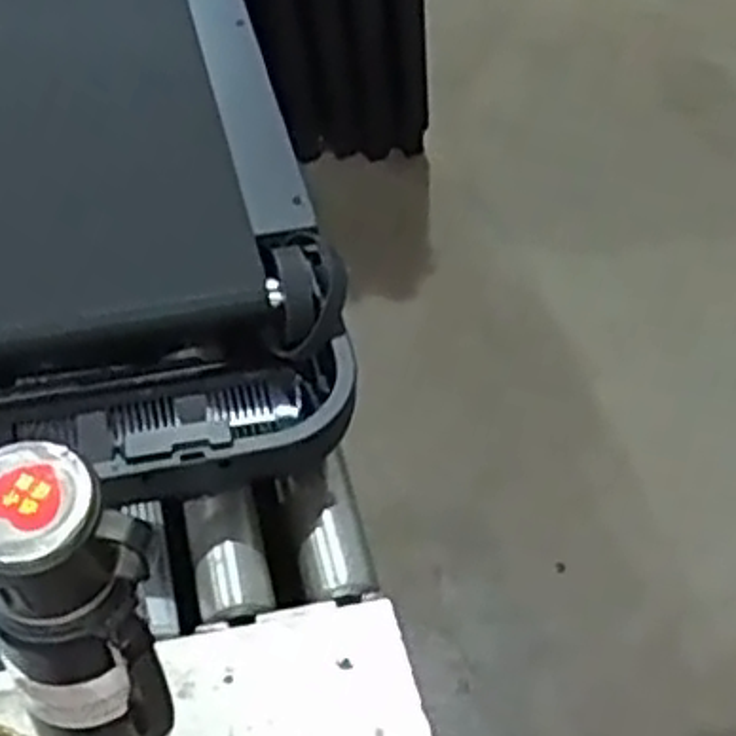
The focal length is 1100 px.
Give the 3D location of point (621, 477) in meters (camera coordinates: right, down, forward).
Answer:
(0.379, 0.167, 1.690)

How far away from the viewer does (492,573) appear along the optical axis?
1.571 meters

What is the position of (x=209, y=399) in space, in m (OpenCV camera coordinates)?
(-0.115, 0.023, 0.787)

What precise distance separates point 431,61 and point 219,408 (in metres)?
1.452

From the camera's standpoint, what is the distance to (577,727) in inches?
56.33

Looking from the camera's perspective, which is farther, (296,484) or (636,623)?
(636,623)

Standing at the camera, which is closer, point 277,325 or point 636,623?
point 277,325

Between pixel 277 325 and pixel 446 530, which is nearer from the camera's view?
pixel 277 325

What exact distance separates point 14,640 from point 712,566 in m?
1.340

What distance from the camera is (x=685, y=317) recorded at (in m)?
1.791

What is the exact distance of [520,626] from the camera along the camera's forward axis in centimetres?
153.2

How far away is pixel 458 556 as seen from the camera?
1.570 m

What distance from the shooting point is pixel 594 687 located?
1.473 m

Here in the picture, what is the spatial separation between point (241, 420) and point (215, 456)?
9.0cm

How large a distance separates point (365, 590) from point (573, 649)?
2.911 ft

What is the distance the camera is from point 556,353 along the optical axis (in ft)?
5.736

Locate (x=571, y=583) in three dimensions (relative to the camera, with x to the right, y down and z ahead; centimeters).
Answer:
(28.9, 31.0, 159.2)

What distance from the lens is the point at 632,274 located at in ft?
5.924

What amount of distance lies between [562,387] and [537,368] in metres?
0.048

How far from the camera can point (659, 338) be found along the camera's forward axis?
1.767m
